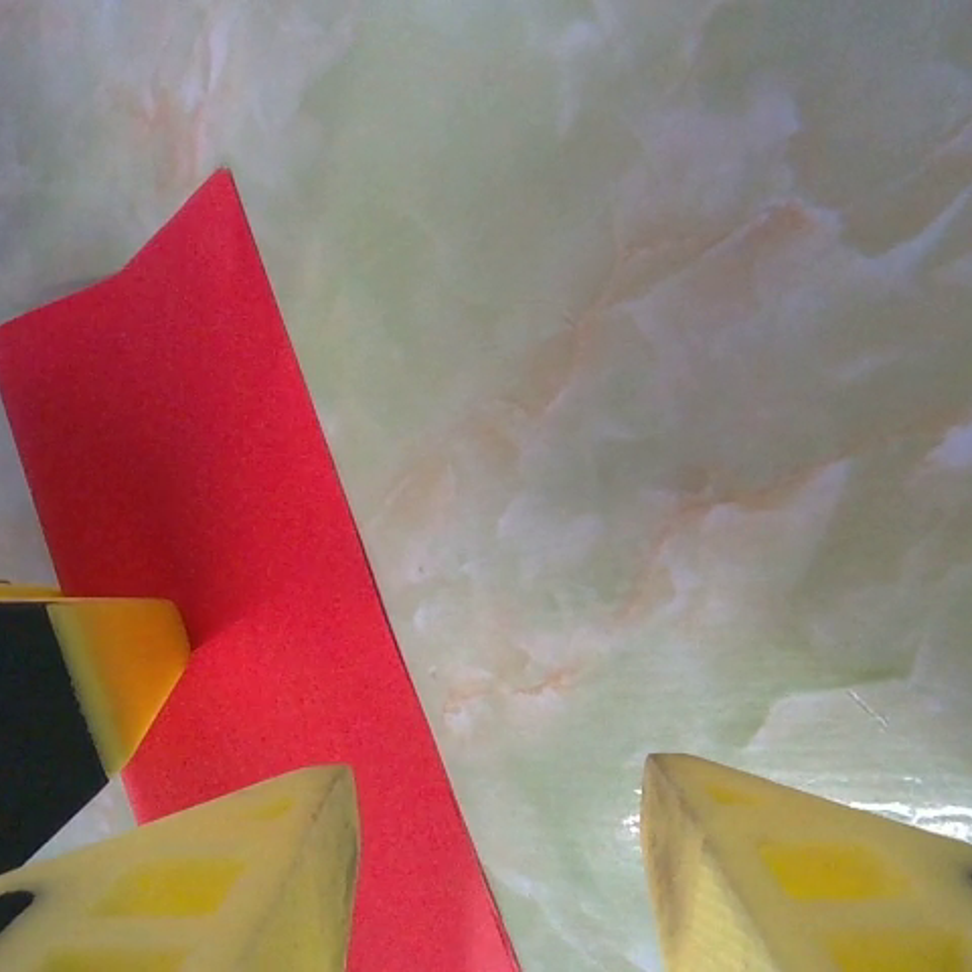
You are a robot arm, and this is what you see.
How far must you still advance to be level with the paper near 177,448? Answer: roughly 104 mm
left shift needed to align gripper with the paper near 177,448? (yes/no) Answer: yes
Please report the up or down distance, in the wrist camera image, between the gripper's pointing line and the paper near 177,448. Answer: up 2 mm
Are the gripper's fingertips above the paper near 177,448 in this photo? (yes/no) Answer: no
